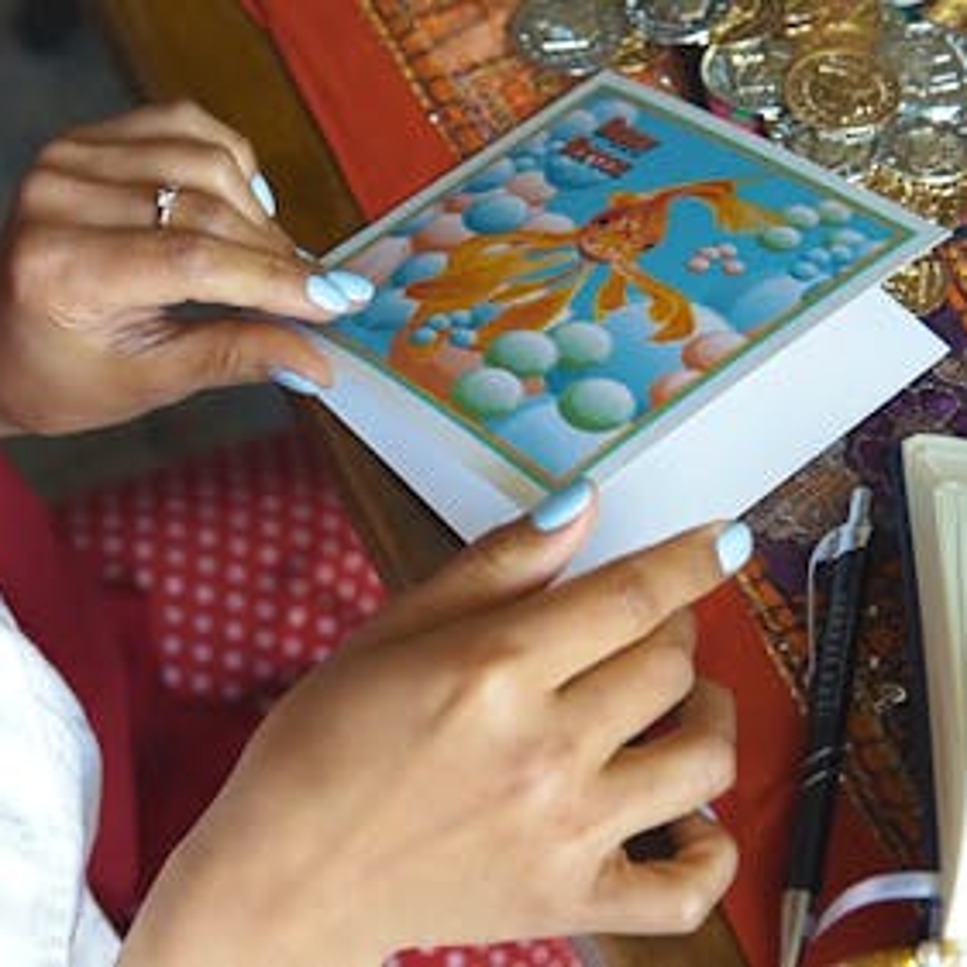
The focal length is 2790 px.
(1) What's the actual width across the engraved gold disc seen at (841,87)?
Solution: 1.0 in
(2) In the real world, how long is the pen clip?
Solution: 1.6 in
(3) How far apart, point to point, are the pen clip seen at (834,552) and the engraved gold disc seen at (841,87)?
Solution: 5.0 in
